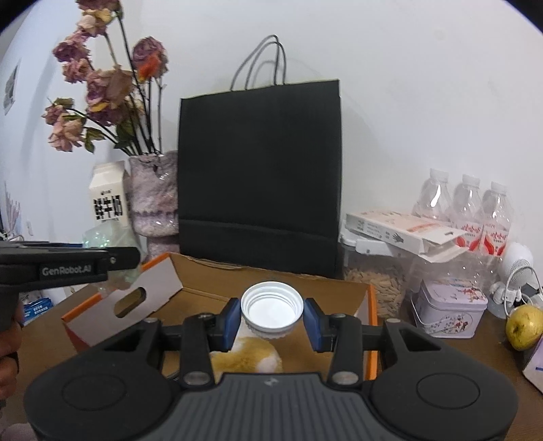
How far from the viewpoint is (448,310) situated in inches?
10.80

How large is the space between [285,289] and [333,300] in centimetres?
20.0

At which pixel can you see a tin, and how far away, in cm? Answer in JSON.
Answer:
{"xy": [447, 308], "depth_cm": 27.4}

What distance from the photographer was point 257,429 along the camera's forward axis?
1.56 inches

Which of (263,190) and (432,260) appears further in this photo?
(263,190)

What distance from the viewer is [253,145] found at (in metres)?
0.320

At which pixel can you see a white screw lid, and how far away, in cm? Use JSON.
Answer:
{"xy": [271, 310], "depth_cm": 14.5}

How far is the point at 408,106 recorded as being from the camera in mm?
321

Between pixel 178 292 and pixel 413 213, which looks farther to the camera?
pixel 178 292

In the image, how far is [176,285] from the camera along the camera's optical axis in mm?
412

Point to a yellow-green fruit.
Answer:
(522,325)

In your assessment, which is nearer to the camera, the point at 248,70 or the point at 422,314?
the point at 422,314

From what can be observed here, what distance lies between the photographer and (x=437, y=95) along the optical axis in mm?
293

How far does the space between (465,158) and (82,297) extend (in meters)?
0.733

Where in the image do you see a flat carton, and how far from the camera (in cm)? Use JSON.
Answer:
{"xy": [399, 227], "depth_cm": 28.1}

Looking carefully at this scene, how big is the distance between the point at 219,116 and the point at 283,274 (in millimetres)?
245

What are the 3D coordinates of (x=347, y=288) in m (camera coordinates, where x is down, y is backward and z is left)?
(0.058, -0.322, -0.099)

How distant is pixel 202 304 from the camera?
1.266 ft

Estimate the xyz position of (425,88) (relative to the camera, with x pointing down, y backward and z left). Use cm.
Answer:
(-25.7, -29.7, -25.0)

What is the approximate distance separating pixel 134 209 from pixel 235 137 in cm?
22.8

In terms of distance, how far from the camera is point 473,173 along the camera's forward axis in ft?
1.031
